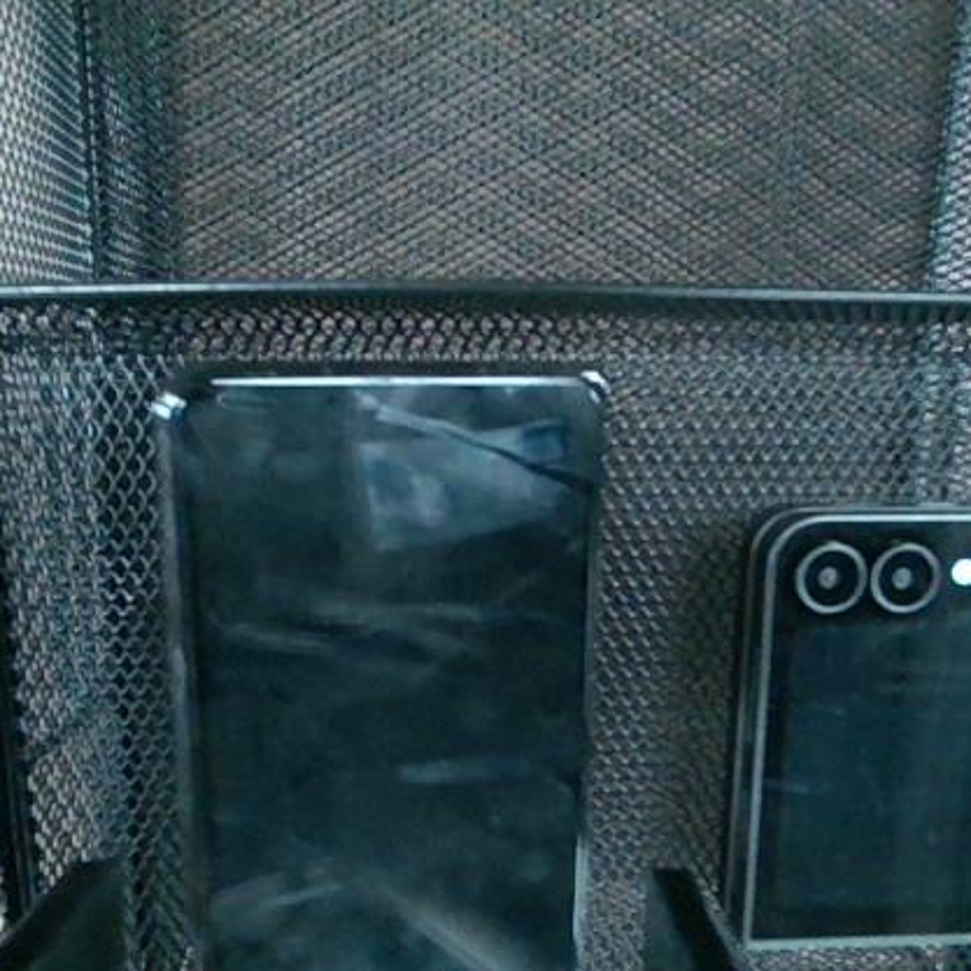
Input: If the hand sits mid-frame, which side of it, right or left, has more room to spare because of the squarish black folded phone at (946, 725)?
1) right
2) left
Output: 2) left
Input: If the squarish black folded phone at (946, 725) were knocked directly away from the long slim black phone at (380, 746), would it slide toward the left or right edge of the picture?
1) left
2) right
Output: 2) right
